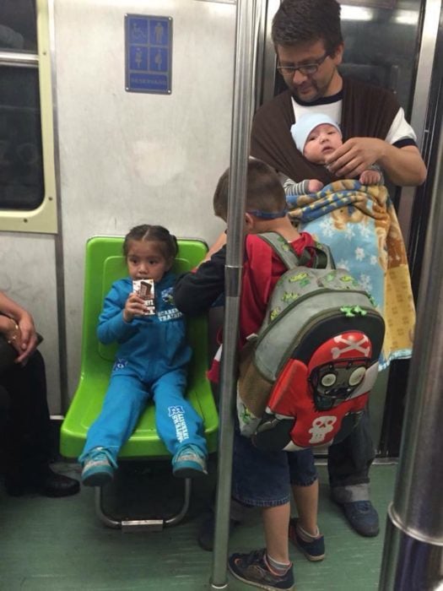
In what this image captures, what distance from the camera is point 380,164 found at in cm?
179

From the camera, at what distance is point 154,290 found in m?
2.12

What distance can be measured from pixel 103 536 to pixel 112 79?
70.8 inches

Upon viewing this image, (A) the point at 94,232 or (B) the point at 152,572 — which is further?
(A) the point at 94,232

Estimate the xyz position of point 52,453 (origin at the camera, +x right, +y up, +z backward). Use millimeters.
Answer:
(-787, -738, -2424)

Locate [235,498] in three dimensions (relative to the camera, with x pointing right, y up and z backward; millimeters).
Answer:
(46, -690, -1767)

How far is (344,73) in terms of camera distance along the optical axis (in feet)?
7.07

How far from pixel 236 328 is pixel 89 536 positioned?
46.7 inches

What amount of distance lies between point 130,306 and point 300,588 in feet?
3.80

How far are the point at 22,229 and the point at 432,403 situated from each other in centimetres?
211

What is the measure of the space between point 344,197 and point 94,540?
1571 mm

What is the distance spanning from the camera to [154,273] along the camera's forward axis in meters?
2.11

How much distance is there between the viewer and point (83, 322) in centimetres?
222

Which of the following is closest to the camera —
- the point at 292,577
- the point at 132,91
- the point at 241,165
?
the point at 241,165

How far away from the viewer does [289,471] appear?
1860 mm

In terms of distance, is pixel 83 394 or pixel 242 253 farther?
pixel 83 394

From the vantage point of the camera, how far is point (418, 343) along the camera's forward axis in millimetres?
397

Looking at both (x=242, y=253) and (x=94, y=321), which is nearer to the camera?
(x=242, y=253)

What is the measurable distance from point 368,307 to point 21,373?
4.72 feet

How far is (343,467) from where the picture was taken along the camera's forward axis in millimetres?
2213

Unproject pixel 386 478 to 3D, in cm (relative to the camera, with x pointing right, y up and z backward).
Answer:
(78, -87, -247)

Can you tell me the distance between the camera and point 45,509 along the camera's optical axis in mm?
2129

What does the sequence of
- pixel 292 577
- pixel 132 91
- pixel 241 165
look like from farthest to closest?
1. pixel 132 91
2. pixel 292 577
3. pixel 241 165
